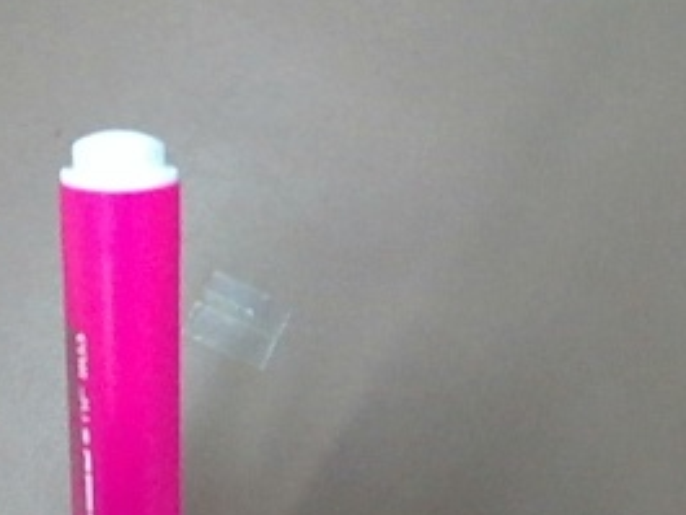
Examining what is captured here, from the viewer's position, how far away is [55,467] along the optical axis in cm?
30.4

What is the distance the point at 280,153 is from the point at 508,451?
119 millimetres

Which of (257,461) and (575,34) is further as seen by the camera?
(575,34)

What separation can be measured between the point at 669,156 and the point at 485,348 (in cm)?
8.6

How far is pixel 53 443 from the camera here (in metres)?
0.305

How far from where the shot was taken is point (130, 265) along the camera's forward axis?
0.400ft

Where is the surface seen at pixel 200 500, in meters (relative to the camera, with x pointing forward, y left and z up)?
(0.310, 0.045, -0.077)

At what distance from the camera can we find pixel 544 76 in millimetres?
340

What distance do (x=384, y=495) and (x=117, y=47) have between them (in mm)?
166

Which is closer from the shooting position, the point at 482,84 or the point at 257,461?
the point at 257,461

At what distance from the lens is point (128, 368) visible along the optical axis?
0.125 m

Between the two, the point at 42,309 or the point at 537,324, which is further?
the point at 537,324

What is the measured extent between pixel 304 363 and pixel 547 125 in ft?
0.358

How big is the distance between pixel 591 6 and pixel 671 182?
0.062 m

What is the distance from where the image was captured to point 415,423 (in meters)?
0.322

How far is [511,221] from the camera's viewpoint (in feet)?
1.092

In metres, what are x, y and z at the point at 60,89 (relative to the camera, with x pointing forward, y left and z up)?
(0.317, 0.091, 0.054)

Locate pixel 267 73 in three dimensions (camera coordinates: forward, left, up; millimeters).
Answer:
(327, 25, 59)

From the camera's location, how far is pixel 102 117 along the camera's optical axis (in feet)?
1.044

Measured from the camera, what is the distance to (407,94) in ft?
1.092

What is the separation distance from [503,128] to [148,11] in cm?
12.0
